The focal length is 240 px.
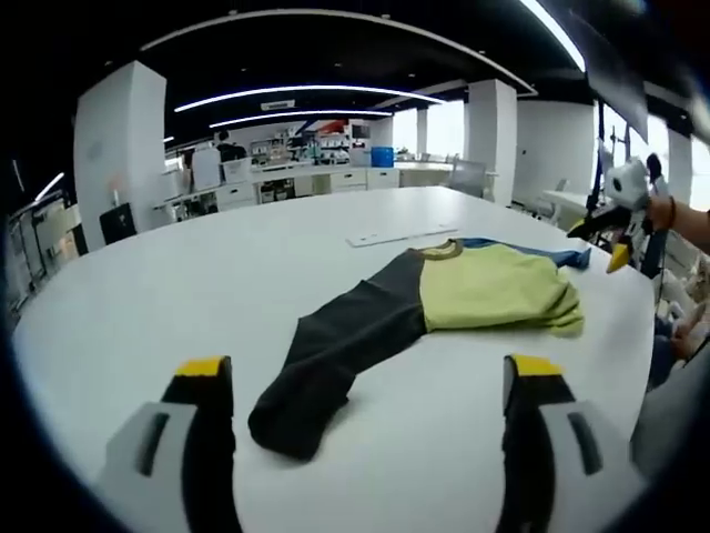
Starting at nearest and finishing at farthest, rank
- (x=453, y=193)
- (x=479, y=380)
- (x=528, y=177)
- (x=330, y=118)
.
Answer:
(x=479, y=380) < (x=453, y=193) < (x=528, y=177) < (x=330, y=118)

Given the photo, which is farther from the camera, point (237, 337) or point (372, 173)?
point (372, 173)

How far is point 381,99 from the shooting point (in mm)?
5785

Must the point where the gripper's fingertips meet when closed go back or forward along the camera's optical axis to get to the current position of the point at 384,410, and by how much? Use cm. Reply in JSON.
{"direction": "forward", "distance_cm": 5.3}

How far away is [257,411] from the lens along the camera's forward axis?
163 mm

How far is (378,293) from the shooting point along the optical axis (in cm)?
33.4

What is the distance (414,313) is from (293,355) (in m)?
0.154

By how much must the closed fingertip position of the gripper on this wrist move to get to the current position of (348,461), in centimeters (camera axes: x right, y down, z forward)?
(-1.0, 10.6, 0.7)

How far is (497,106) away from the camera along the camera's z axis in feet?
10.247

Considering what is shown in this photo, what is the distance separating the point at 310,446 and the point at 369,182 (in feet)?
8.256

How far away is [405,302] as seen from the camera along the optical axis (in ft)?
1.026

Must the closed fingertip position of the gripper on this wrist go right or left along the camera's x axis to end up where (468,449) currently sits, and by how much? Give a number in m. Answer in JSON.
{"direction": "right", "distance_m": 0.088}

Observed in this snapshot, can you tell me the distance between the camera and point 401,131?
6407mm

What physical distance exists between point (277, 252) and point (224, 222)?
0.409 meters

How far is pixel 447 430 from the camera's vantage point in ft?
0.499

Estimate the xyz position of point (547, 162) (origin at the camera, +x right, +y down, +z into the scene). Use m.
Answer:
(3.744, -2.009, 3.400)

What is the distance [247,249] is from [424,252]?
0.391 m

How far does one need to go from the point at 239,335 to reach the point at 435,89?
630.9 centimetres

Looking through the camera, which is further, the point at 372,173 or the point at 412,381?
the point at 372,173

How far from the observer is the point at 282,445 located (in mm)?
138

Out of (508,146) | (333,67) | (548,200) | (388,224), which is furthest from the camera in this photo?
(508,146)

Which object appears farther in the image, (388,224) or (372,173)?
(372,173)

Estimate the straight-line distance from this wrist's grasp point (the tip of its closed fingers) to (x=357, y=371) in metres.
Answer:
0.111

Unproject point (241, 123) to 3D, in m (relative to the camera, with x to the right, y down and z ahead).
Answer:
(-3.541, -3.901, 5.158)

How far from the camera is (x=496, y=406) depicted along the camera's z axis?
0.162 m

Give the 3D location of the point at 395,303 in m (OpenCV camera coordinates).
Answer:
(0.041, 0.058, 0.312)

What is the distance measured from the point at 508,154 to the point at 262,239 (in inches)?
187.95
